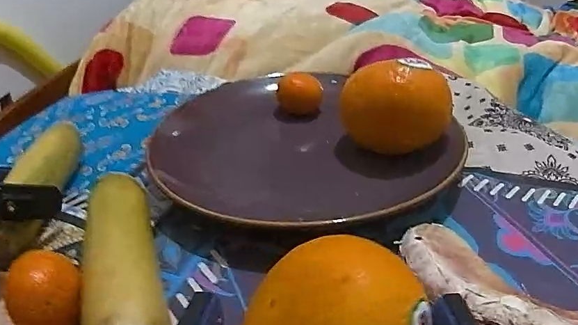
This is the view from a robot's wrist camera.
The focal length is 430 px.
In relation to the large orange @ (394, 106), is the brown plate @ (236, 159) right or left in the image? left
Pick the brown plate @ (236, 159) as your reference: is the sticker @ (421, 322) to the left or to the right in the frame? right
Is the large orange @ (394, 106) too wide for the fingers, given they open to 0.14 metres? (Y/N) N
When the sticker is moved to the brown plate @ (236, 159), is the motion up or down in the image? up
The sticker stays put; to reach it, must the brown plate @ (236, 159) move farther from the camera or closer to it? closer
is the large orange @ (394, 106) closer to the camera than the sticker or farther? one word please farther
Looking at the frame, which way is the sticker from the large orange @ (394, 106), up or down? down
